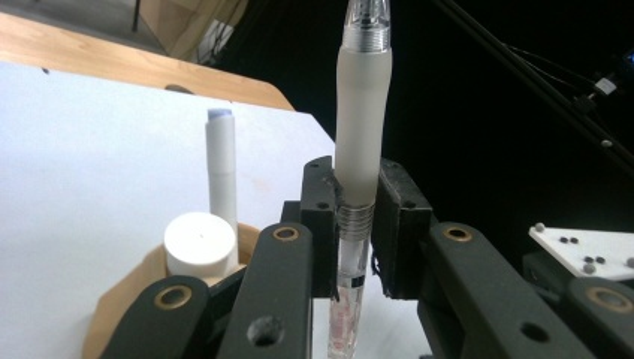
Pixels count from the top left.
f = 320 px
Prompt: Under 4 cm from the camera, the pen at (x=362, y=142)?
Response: no

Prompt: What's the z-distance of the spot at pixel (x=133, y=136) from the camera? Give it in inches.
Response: 10.7

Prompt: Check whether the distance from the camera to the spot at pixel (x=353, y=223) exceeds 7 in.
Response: no

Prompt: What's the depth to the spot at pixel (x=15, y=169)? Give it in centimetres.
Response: 19.2

